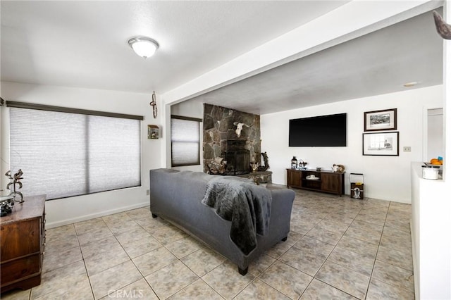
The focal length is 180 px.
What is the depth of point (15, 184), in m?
2.056
